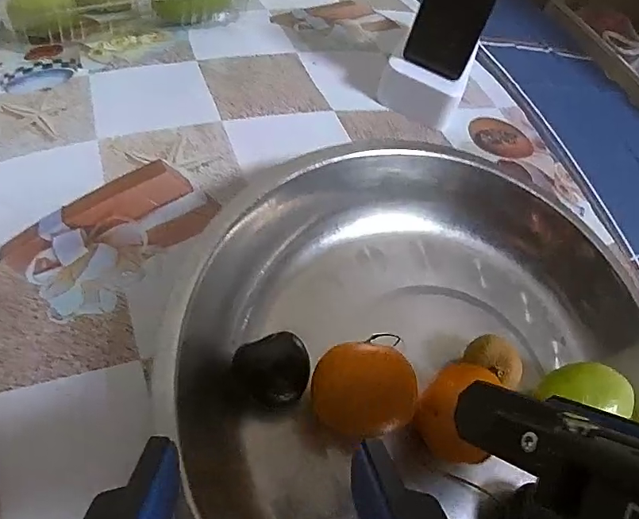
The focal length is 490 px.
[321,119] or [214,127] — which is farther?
[321,119]

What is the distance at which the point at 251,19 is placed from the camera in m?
0.313

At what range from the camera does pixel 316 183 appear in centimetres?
20.1

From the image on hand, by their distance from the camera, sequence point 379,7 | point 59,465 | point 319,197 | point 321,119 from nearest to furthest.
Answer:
1. point 59,465
2. point 319,197
3. point 321,119
4. point 379,7

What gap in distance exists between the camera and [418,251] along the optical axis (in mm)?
225

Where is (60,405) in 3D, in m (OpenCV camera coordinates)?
(-0.094, 0.052, 0.153)

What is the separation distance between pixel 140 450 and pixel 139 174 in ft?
0.419

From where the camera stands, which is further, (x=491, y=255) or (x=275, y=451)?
(x=491, y=255)

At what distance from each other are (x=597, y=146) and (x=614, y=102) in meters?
0.112

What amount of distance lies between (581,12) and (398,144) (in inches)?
19.68

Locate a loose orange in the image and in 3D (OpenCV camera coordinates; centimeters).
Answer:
[363,390], at (1.5, 4.3, 15.6)

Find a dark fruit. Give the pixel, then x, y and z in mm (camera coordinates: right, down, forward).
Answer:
(272, 370), at (-16, 37, 160)

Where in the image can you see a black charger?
(451, 24)

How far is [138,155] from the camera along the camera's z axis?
22.3cm

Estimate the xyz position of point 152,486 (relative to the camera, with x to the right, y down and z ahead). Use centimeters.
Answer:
(-3.4, 4.6, 8.8)

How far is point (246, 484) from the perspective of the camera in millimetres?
152

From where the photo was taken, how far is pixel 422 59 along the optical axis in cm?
26.5

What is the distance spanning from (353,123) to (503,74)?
16.8 centimetres

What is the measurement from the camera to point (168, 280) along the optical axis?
19.1cm

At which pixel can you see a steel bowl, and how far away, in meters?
(411, 163), 0.220 meters

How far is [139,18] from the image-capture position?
0.274m
